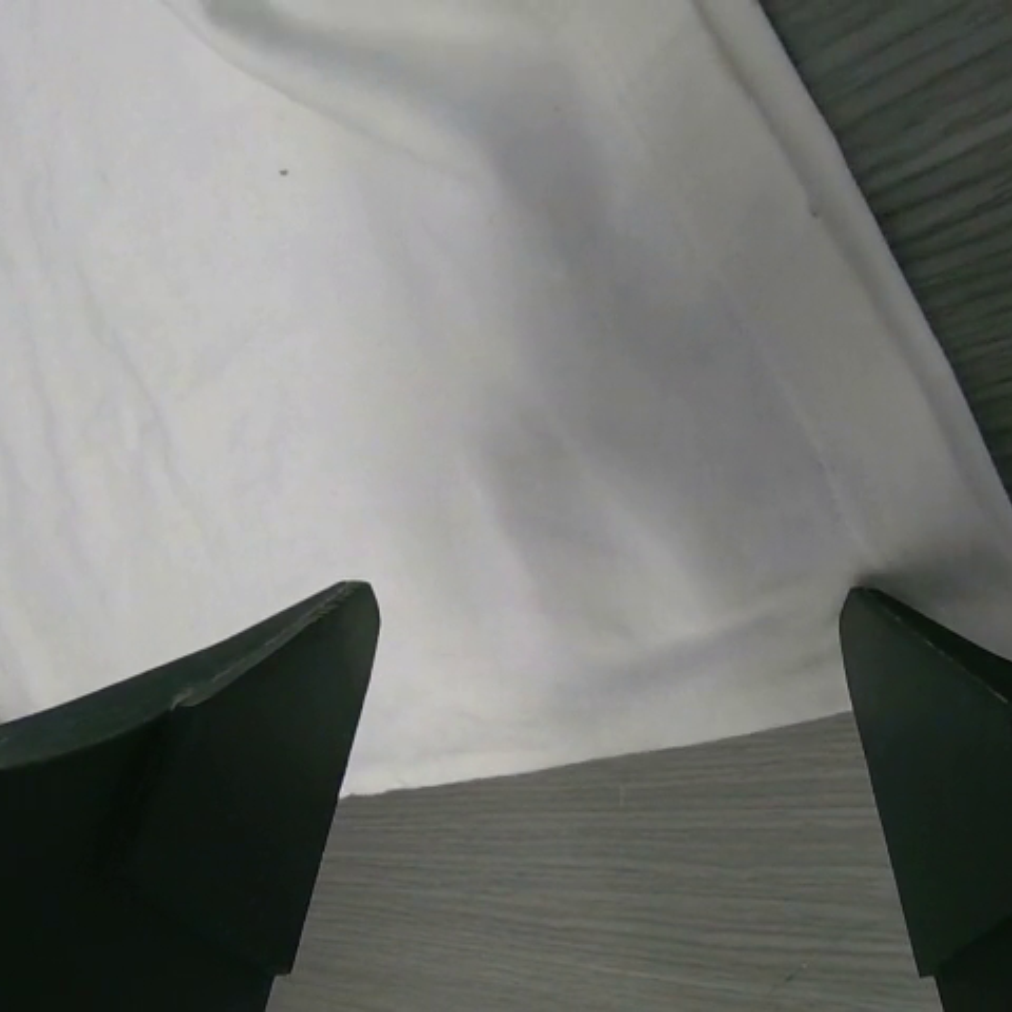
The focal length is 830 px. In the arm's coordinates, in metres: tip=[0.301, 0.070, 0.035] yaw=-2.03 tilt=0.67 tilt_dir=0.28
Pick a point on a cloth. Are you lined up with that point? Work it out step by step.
Cloth: pixel (500, 310)
Where the gripper would land if lowered straight down: (656, 557)
Offset right in the picture ≈ -0.034 m
Offset up in the picture ≈ 0.047 m
Picture right, in the arm's axes = (cos(yaw), sin(yaw)) = (cos(-2.03), sin(-2.03)) = (-0.443, -0.896)
Picture up, in the arm's axes = (-sin(yaw), cos(yaw)) = (0.896, -0.443)
Move = offset right × picture right + offset up × picture up = -0.034 × (-0.443, -0.896) + 0.047 × (0.896, -0.443) = (0.057, 0.010) m
New position = tip + move = (0.301, 0.070) + (0.057, 0.010) = (0.358, 0.080) m
Length of the move = √(0.057² + 0.010²) = 0.058 m
Lined up (within 0.02 m)? 0.058 ≥ 0.02, so no
